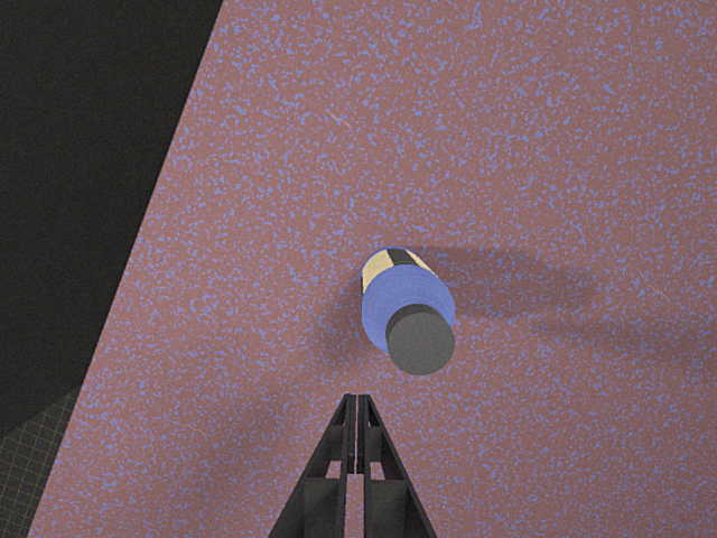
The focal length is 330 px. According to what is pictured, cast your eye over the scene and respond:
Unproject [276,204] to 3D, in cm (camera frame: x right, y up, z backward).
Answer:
(-6.4, 5.0, -25.9)

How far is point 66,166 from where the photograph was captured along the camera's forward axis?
55.5cm

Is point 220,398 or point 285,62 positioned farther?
point 220,398

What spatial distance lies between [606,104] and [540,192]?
7.5 cm

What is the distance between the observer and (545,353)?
11.28 inches

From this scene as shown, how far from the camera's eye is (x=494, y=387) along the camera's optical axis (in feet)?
0.962

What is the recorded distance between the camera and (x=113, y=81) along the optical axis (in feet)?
1.850

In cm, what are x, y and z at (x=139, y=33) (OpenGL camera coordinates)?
(-37.4, 40.3, -56.8)

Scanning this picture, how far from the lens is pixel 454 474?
31.3cm

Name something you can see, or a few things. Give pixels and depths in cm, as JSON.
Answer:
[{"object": "bottle", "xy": [407, 311], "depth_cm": 15.0}]

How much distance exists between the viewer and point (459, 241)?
0.266 m

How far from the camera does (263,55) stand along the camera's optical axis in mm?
237

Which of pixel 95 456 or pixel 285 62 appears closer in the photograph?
pixel 285 62

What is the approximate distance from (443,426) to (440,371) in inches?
2.16

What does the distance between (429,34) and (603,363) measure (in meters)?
0.301

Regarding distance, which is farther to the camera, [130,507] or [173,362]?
[130,507]

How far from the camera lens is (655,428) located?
0.993ft

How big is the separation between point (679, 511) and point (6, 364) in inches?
40.56
